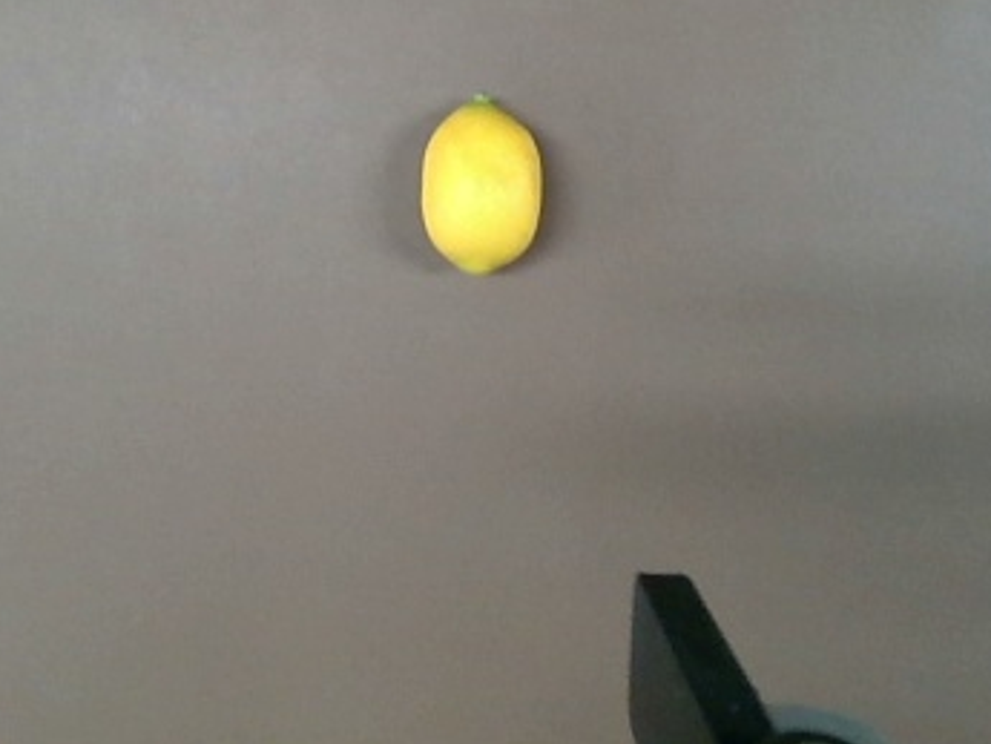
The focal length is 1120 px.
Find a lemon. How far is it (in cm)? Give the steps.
Pixel: (478, 188)
Edges: (482, 96), (482, 271)
Apparent size = 271 - 96 = 175 px
Actual size ~ 9.1 cm
Distance from the camera = focal length * actual size / apparent size = 1120 * 9.1 / 175 = 58.2 cm
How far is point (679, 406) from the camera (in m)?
0.603
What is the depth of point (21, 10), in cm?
63.6
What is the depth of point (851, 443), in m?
0.594
